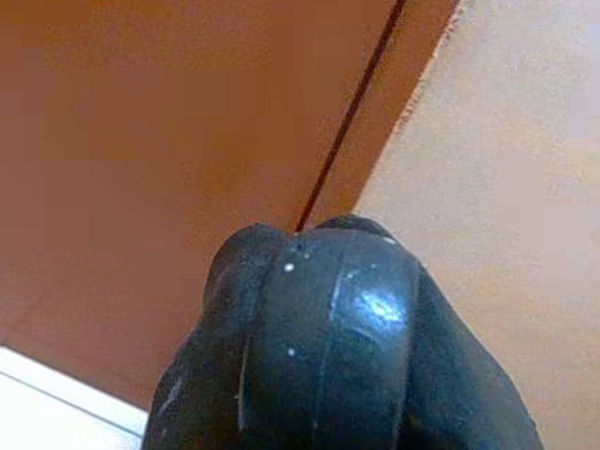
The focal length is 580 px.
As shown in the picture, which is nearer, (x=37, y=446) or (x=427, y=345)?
(x=427, y=345)

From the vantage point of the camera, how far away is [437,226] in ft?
1.76

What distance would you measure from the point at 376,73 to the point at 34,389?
70.6cm

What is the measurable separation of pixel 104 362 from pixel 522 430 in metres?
0.83

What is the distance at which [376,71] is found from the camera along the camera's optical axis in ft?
1.54

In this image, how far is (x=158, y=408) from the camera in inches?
2.70

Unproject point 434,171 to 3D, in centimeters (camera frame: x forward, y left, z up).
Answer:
(50.6, -11.7, 4.7)

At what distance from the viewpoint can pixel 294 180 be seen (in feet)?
1.80

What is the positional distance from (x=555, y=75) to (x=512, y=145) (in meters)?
0.06

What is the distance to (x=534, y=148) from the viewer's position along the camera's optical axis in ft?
1.55

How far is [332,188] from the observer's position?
0.54 meters

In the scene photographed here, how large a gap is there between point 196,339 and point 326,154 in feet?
1.50

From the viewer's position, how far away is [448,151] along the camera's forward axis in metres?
0.49

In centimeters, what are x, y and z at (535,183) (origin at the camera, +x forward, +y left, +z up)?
(48.9, -19.6, 3.5)

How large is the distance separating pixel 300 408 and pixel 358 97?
0.45 m

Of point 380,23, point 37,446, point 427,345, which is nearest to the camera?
point 427,345

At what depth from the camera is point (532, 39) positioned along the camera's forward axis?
0.43 meters

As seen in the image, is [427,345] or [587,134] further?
[587,134]

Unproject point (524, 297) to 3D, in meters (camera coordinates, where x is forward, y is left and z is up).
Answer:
(0.553, -0.211, -0.068)

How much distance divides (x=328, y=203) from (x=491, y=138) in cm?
15.6

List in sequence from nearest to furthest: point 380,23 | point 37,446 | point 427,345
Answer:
1. point 427,345
2. point 380,23
3. point 37,446

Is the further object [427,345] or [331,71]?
[331,71]

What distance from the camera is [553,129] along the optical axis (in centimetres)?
46.0
